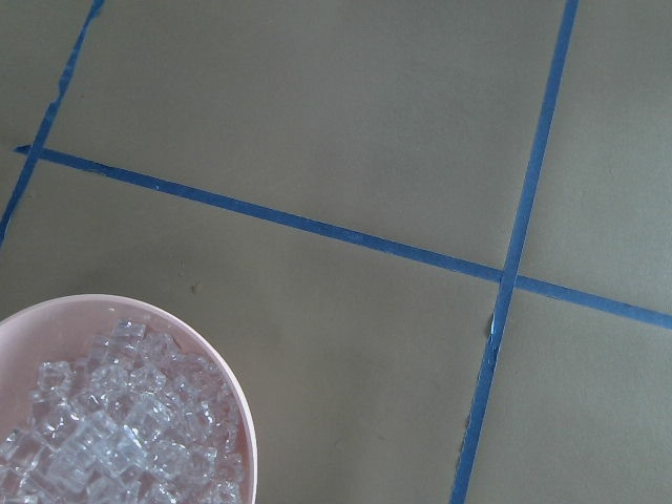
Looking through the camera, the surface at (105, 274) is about 39 centimeters away.
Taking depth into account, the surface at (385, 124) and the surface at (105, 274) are 26 centimeters apart.
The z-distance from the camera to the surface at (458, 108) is 40 centimeters.
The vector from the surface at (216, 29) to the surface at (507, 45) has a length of 25 centimeters.
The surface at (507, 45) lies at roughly 41 centimeters from the camera.
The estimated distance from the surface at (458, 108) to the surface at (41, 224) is 36 centimeters.
